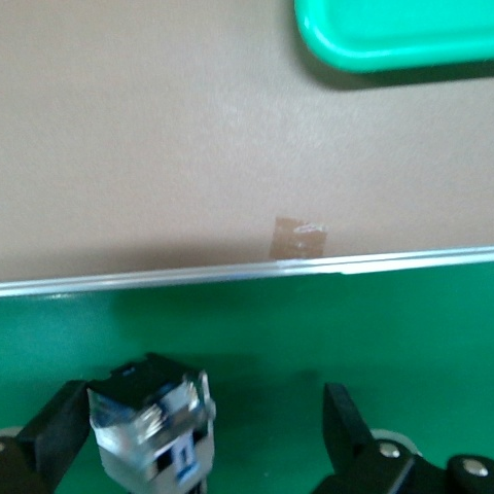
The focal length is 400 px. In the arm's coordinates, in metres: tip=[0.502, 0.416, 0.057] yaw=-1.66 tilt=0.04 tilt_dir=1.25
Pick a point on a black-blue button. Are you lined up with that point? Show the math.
Black-blue button: pixel (153, 426)
Going straight down, the gripper lands at: (211, 393)
Error right in the picture ≈ -0.015 m
Error up in the picture ≈ 0.005 m (measured parallel to the ground, though from here the point appears below the landing spot)
Picture right, in the arm's axes = (cos(yaw), sin(yaw)) = (cos(-1.66), sin(-1.66)) = (-0.089, -0.996)
Picture up, in the arm's axes = (-sin(yaw), cos(yaw)) = (0.996, -0.089)
Move = error right · picture right + error up · picture up = -0.015 · (-0.089, -0.996) + 0.005 · (0.996, -0.089) = (0.006, 0.014) m
Target = tip + move = (0.502, 0.416) + (0.006, 0.014) = (0.508, 0.430) m
Length of the move = √(0.006² + 0.014²) = 0.015 m
Lined up (within 0.02 m)? 0.015 < 0.02, so yes
